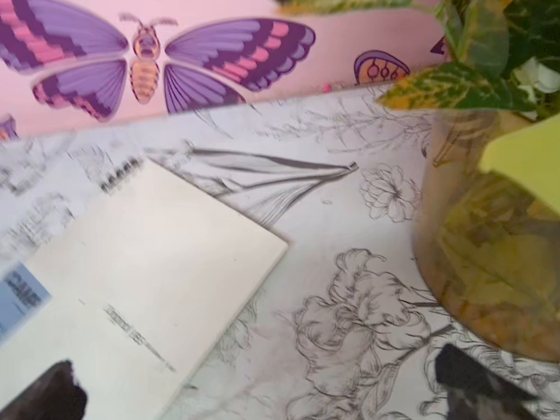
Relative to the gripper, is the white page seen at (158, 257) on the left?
Yes
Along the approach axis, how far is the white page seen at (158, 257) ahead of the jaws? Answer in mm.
Roughly 193 mm
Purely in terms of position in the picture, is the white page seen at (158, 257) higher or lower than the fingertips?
Higher
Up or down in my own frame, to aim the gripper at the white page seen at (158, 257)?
Down
